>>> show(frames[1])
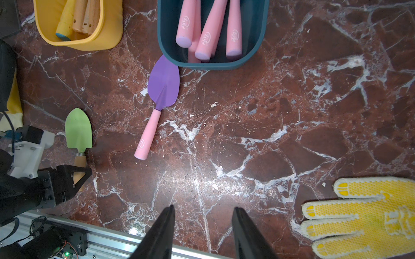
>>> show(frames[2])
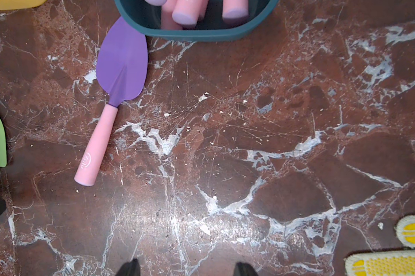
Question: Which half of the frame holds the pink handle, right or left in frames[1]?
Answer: left

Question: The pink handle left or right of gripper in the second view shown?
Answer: left

